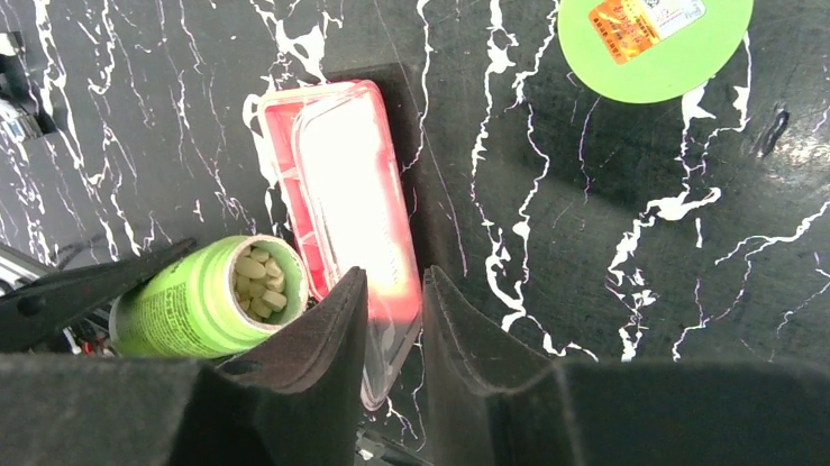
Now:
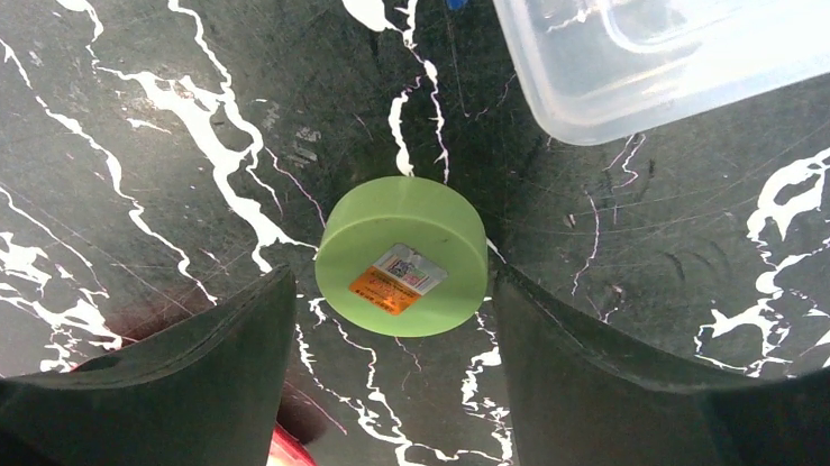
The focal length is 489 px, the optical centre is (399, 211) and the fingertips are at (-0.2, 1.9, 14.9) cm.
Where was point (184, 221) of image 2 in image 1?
out of view
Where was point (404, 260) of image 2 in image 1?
out of view
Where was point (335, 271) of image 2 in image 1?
out of view
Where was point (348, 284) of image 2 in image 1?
[590, 9]
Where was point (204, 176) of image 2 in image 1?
out of view
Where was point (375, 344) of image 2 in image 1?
[555, 150]
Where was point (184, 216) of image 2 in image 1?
out of view
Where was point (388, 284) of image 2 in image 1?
[632, 16]
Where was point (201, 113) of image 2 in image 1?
out of view
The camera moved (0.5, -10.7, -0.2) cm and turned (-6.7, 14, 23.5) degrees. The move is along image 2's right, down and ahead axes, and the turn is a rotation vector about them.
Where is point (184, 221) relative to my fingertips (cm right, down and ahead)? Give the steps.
In image 1: out of view, so can't triangulate
Estimated depth ≈ 15.6 cm
Right of the camera = (x - centre x) * depth / focal length = (184 - 399) * 15.6 / 489 = -6.9 cm
Down from the camera = (y - centre y) * depth / focal length = (221 - 211) * 15.6 / 489 = 0.3 cm
Offset = (right, down, depth) - fingertips = (-6.9, 0.3, 15.6) - (-0.2, 1.9, 14.9) = (-6.7, -1.6, 0.7) cm
Between the fingers? no
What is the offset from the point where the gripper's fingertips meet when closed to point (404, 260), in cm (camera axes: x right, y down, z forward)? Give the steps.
In image 1: out of view, so can't triangulate
Estimated depth ≈ 13.3 cm
Right of the camera = (x - centre x) * depth / focal length = (404 - 399) * 13.3 / 489 = 0.1 cm
Down from the camera = (y - centre y) * depth / focal length = (260 - 211) * 13.3 / 489 = 1.3 cm
Offset = (right, down, depth) - fingertips = (0.1, 1.3, 13.3) - (-0.2, 1.9, 14.9) = (0.3, -0.6, -1.6) cm
Between the fingers? maybe
